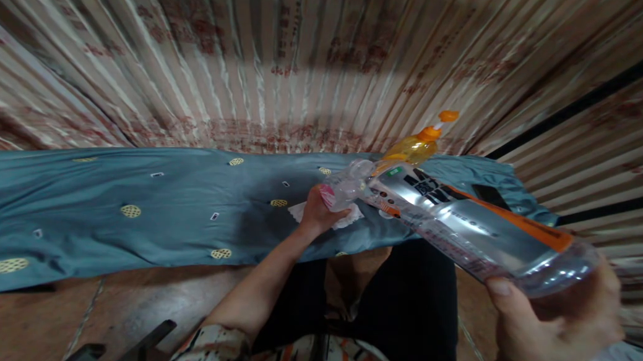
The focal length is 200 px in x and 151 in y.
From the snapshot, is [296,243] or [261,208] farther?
[261,208]

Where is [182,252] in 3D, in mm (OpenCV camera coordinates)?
(-257, 177, 347)

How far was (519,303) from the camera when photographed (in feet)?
0.480

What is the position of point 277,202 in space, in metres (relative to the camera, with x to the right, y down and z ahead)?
(-0.104, 0.070, 0.461)

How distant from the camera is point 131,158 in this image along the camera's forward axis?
0.458 meters

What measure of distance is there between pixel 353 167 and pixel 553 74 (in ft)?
3.789

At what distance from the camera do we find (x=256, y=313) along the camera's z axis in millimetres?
245

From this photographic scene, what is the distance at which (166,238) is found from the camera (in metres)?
0.349

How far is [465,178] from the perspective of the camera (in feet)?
2.142

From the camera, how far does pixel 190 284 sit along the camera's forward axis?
0.654 meters

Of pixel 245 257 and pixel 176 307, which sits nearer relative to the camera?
pixel 245 257

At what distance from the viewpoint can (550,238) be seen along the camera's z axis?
0.505 ft

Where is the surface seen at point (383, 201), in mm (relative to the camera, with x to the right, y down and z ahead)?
(71, 32, 231)

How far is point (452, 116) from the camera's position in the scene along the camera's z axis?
1.181ft

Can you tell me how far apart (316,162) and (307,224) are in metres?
0.299

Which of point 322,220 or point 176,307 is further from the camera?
point 176,307

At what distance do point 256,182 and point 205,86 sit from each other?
68.8 cm

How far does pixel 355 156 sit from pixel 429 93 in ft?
2.102

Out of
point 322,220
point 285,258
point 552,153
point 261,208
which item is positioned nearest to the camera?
point 285,258

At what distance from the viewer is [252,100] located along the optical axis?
2.991ft

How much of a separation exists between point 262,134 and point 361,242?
0.917 m

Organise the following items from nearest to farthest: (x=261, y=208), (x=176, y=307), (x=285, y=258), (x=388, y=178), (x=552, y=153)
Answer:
(x=388, y=178), (x=285, y=258), (x=261, y=208), (x=176, y=307), (x=552, y=153)

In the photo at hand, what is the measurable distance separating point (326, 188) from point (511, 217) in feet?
0.781
